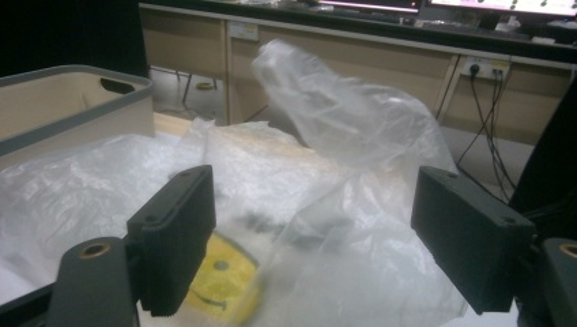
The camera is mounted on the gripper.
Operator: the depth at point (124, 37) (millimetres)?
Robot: 1238 mm.
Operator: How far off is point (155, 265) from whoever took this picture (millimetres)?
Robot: 66 mm.
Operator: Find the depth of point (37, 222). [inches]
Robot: 9.8 in.
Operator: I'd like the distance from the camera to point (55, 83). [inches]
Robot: 19.3 in.
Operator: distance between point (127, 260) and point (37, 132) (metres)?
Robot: 0.349 m.
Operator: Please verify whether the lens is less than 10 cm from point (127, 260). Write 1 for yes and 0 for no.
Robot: 1
